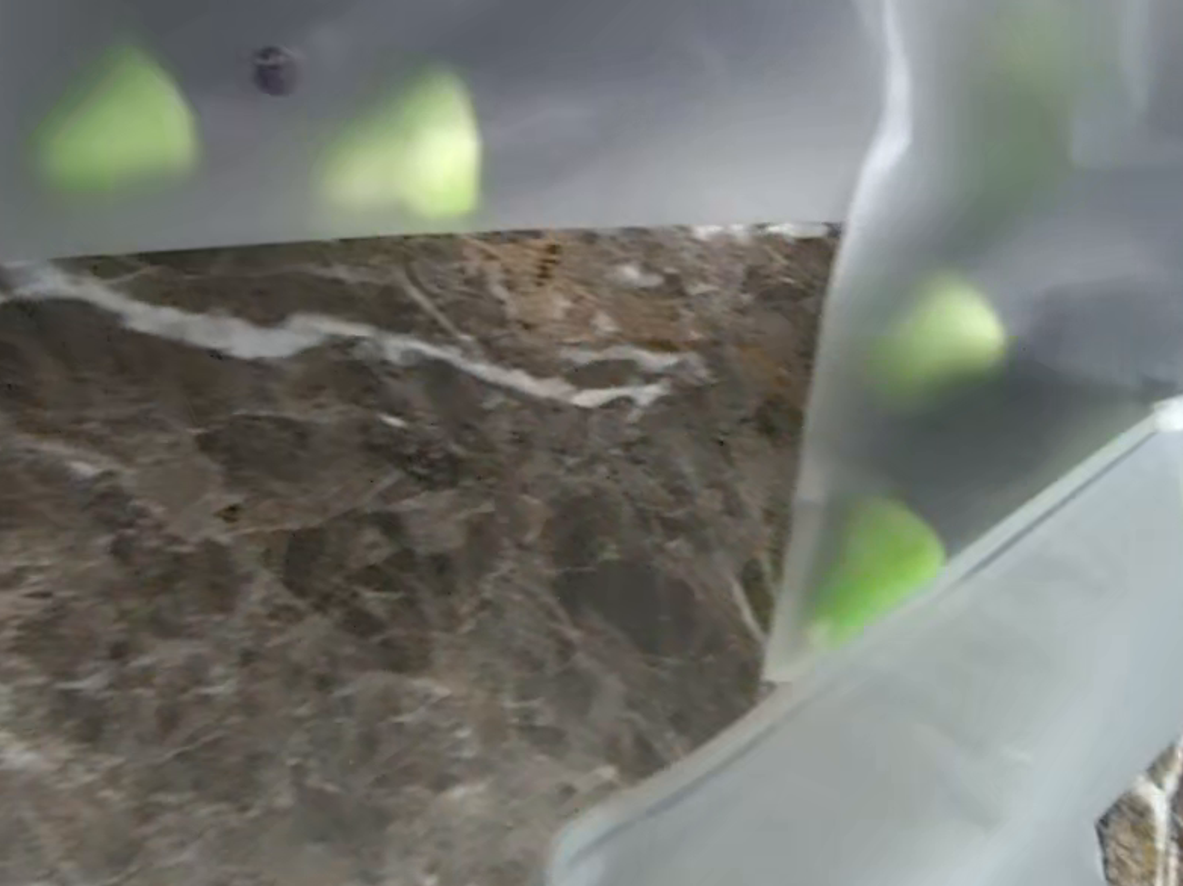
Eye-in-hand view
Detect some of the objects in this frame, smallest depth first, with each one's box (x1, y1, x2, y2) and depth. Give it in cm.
- green object: [33, 44, 200, 197]; 17.7 cm
- green object: [321, 68, 481, 219]; 19.8 cm
- green object: [868, 272, 1009, 407]; 25.0 cm

